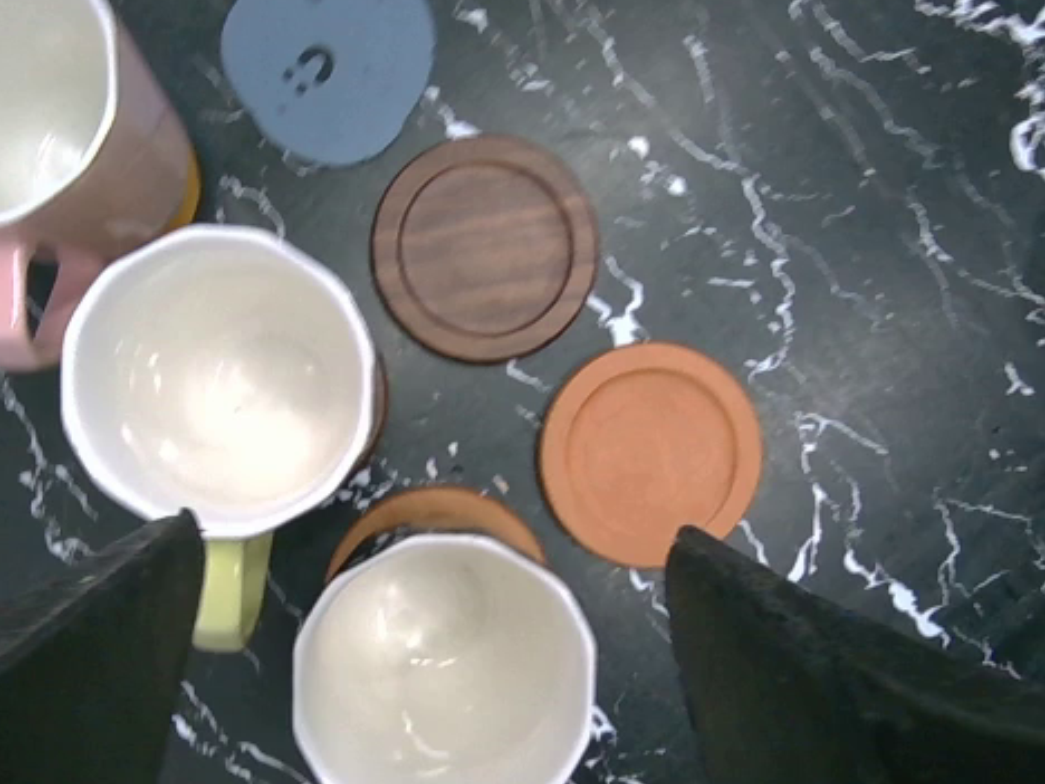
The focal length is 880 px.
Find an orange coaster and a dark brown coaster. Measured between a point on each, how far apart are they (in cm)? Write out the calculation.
Orange coaster: pixel (648, 456), depth: about 34.9 cm
Dark brown coaster: pixel (483, 246), depth: about 34.5 cm
Difference in the image plane: about 10.6 cm
Depth difference = 34.9 - 34.5 = 0.4 cm
Distance = sqrt(difference in the image plane^2 + depth difference^2) = sqrt(10.6^2 + 0.4^2) = 10.6 cm
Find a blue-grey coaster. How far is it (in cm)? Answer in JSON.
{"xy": [329, 52], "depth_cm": 34.5}
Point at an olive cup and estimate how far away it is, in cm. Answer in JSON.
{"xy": [219, 378], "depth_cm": 33.2}
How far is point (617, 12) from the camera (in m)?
0.350
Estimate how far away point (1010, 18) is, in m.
0.355
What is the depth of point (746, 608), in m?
0.109
